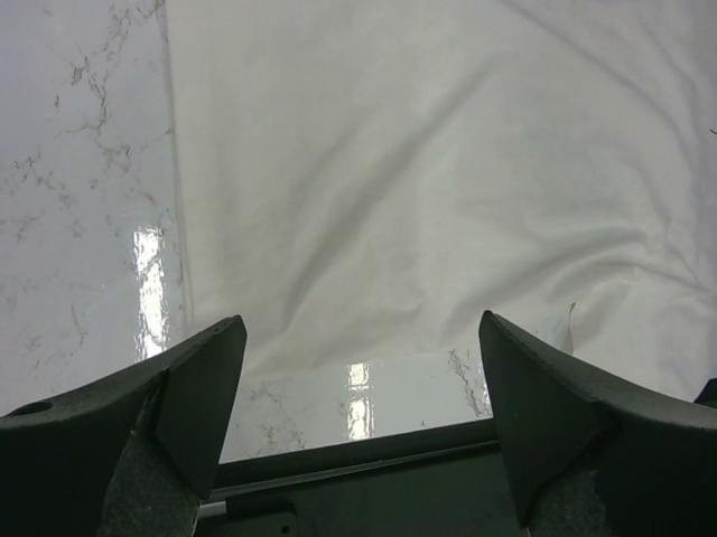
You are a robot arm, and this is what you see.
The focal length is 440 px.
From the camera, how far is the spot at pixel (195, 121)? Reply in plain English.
Seen from the camera, the spot at pixel (195, 121) lies at a depth of 303 mm.
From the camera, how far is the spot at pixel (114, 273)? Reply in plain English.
Seen from the camera, the spot at pixel (114, 273) lies at a depth of 295 mm.
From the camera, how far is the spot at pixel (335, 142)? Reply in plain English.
Seen from the camera, the spot at pixel (335, 142) lies at a depth of 334 mm.
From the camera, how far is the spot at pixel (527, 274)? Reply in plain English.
Seen from the camera, the spot at pixel (527, 274) lies at a depth of 397 mm.
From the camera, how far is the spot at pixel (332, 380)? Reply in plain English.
Seen from the camera, the spot at pixel (332, 380) lies at a depth of 349 mm.
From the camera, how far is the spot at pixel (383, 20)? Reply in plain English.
Seen from the camera, the spot at pixel (383, 20) lies at a depth of 339 mm.
